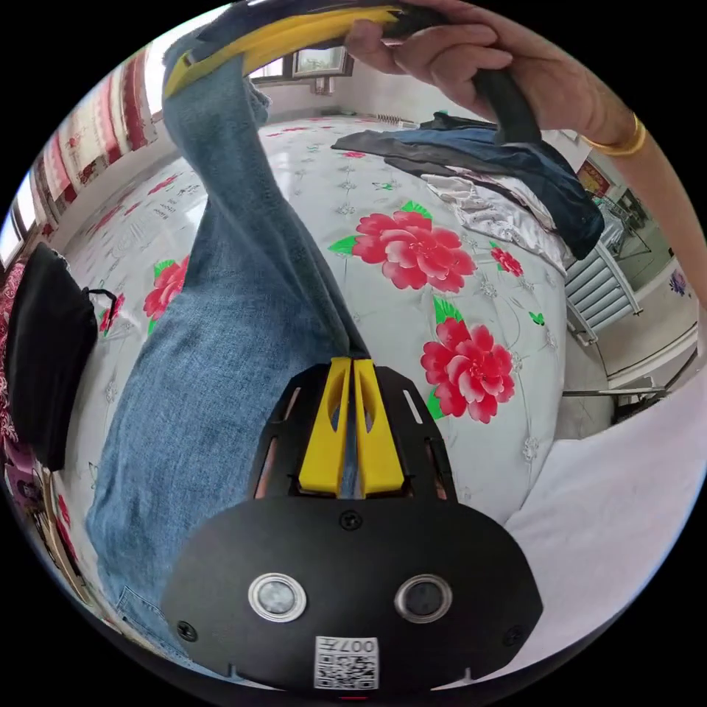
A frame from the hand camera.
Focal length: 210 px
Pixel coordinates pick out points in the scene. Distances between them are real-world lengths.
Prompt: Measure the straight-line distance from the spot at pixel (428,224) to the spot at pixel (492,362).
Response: 27.1 centimetres

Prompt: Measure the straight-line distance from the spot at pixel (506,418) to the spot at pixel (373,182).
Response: 54.2 centimetres

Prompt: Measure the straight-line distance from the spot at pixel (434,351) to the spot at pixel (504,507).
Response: 19.0 centimetres

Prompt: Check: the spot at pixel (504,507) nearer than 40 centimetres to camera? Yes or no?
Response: yes

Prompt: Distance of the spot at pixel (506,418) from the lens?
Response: 19.1 centimetres

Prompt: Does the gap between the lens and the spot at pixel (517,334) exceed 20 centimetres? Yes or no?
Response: yes

